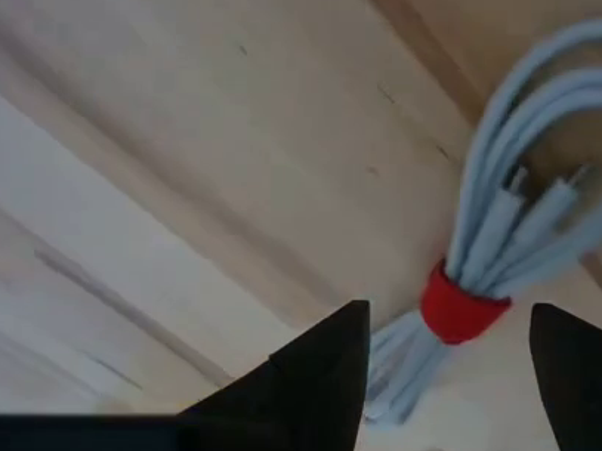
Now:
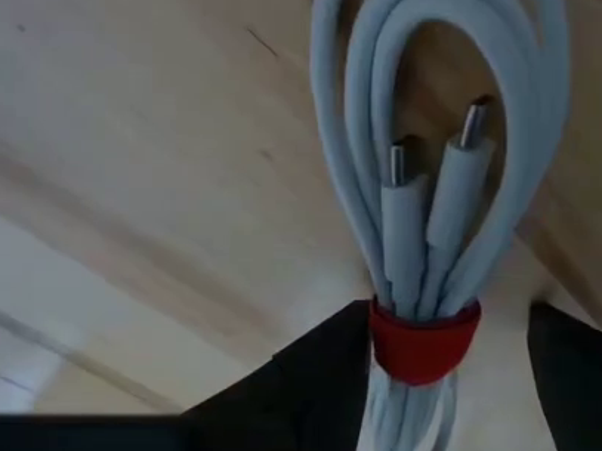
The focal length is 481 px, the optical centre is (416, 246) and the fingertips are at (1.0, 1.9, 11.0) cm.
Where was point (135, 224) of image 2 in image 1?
[249, 223]
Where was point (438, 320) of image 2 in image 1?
[485, 297]
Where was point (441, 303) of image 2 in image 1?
[494, 286]
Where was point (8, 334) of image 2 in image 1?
[120, 321]
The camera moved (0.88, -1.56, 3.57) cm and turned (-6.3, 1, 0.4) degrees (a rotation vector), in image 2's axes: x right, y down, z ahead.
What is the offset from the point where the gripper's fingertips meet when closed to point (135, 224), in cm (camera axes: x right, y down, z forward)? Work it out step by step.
Match in image 1: (249, 223)
Lens distortion: small
With the camera's turn undone = (249, 223) rotated by (6.3, -1, -0.4) degrees = (237, 170)
Parallax in x = 237 - 135 = 102 px
Pixels from centre = 237 - 416 = -179 px
Depth = (focal length · move right - pixels from centre · move ahead) / parallax = (481 · 0.88 - (-179) · 3.57) / 102 = (423.28 - (-639.03)) / 102 = 1062.31 / 102 = 10.4 cm
Right of the camera = (x - centre x) · depth / focal length = (135 - 416) · 10.4 / 481 = -6.1 cm
Down from the camera = (y - centre y) · depth / focal length = (224 - 246) · 10.4 / 481 = -0.5 cm
From the fingertips = (right, down, depth) - fingertips = (-6.1, -0.5, 10.4) - (1.0, 1.9, 11.0) = (-7.1, -2.4, -0.6) cm
Would the fingertips close on that exact spot? no
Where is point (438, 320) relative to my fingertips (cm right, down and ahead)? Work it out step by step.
Match in image 1: (485, 297)
Lens distortion: small
With the camera's turn undone = (485, 297) rotated by (6.3, -1, -0.4) degrees = (476, 243)
Parallax in y = 243 - 320 = -77 px
Pixels from centre = 243 - 246 = -3 px
Depth = (focal length · move down - pixels from centre · move ahead) / parallax = (481 · (-1.56) - (-3) · 3.57) / (-77) = (-750.36 - (-10.71)) / (-77) = -739.65 / (-77) = 9.6 cm
Right of the camera = (x - centre x) · depth / focal length = (438 - 416) · 9.6 / 481 = 0.4 cm
Down from the camera = (y - centre y) · depth / focal length = (320 - 246) · 9.6 / 481 = 1.5 cm
From the fingertips = (right, down, depth) - fingertips = (0.4, 1.5, 9.6) - (1.0, 1.9, 11.0) = (-0.6, -0.4, -1.4) cm
Would the fingertips close on that exact spot? yes
